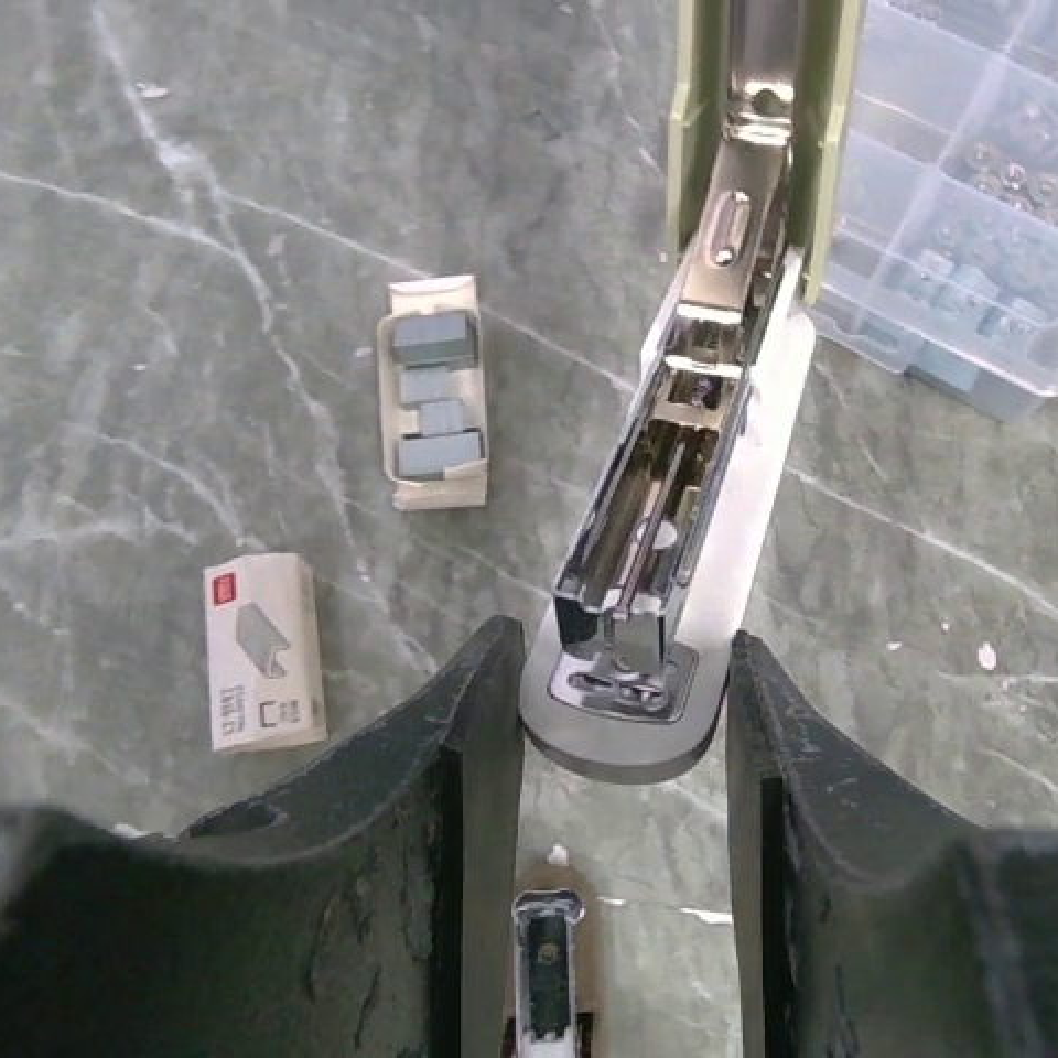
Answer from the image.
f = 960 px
Q: Would a 0.02 m slot accommodate the small staple box at 263,605 widthwise?
A: no
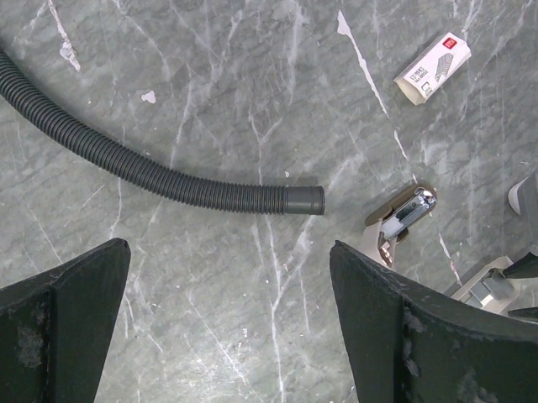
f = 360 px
Q: Would a 0.06 m slot accommodate the small white staple box widthwise?
A: yes
